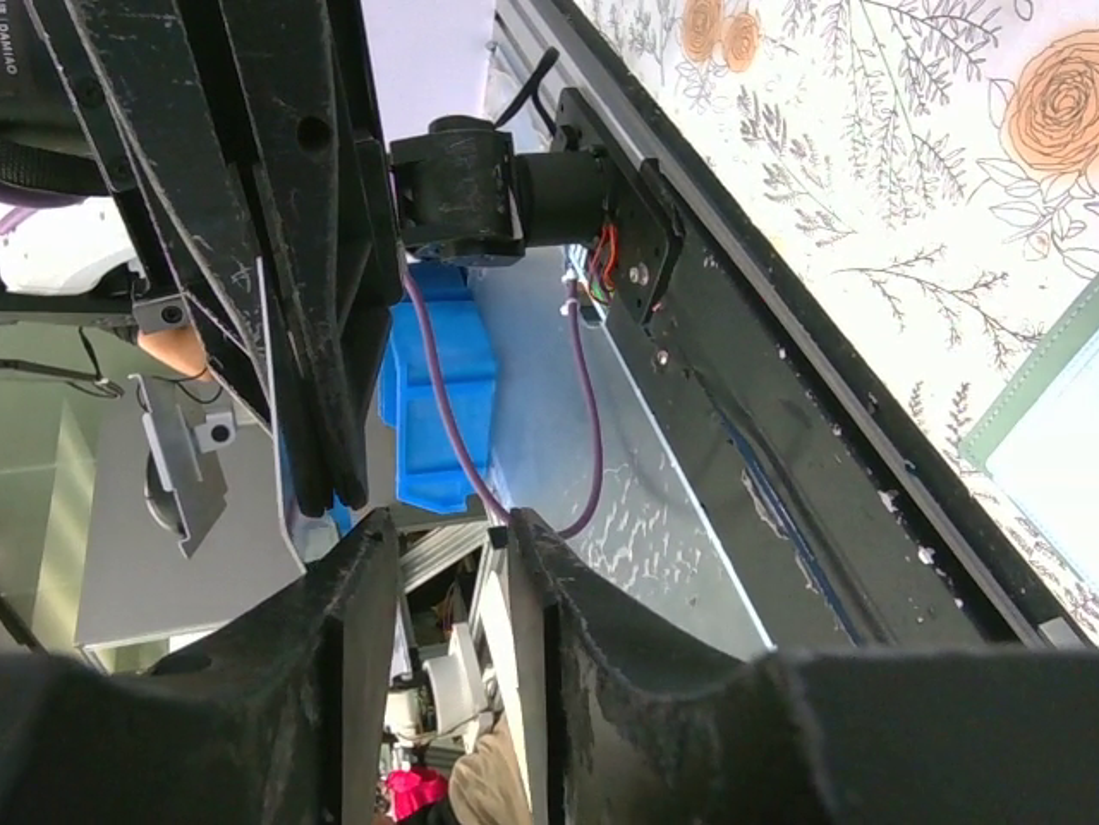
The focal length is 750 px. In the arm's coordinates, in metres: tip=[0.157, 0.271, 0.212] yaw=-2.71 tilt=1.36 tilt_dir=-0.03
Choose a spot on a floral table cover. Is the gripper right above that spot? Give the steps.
Floral table cover: pixel (933, 136)
Spot straight below the gripper: right of the picture
Offset right in the picture ≈ -0.112 m
Offset up in the picture ≈ 0.060 m
Picture right, in the arm's axes = (cos(yaw), sin(yaw)) = (cos(-2.71), sin(-2.71)) = (-0.908, -0.418)
Picture up, in the arm's axes = (-sin(yaw), cos(yaw)) = (0.418, -0.908)
Move = offset right × picture right + offset up × picture up = -0.112 × (-0.908, -0.418) + 0.060 × (0.418, -0.908) = (0.127, -0.008) m
New position = tip + move = (0.157, 0.271) + (0.127, -0.008) = (0.284, 0.263) m
Distance to move = √(0.127² + (-0.008)²) = 0.127 m
Lined up (within 0.02 m)? 0.127 ≥ 0.02, so no
